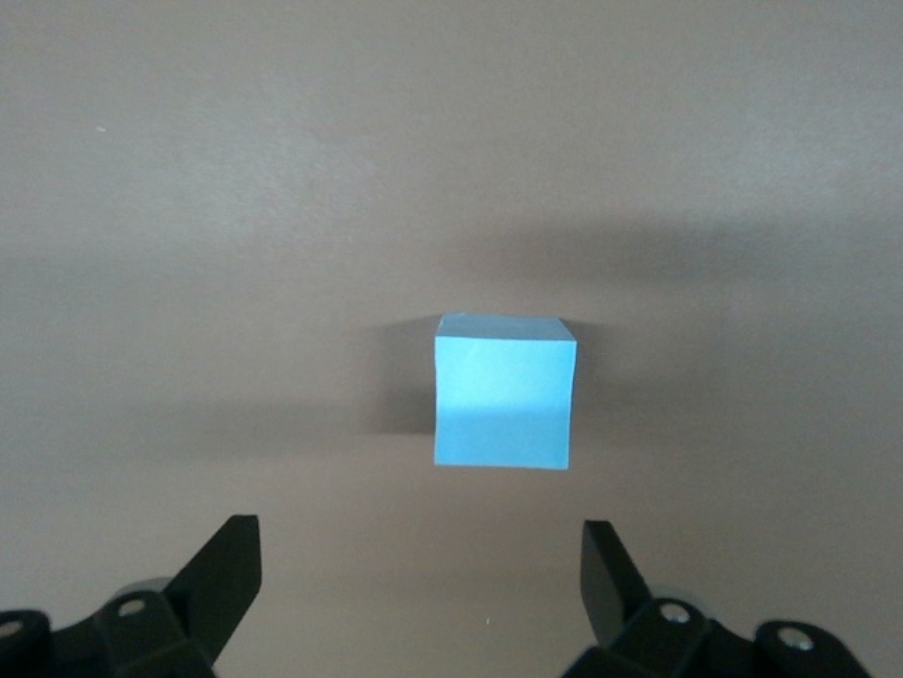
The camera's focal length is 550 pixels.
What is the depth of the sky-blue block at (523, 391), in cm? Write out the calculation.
Actual span ≈ 5.8 cm
Endpoints: (436, 388), (571, 393)
Apparent span = √((571 - 436)² + (393 - 388)²) = 135 px
Distance = focal length × actual span / apparent span = 550 × 5.8 / 135 = 23.6 cm
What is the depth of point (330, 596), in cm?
32.8
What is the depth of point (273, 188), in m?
0.278
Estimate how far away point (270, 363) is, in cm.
29.8
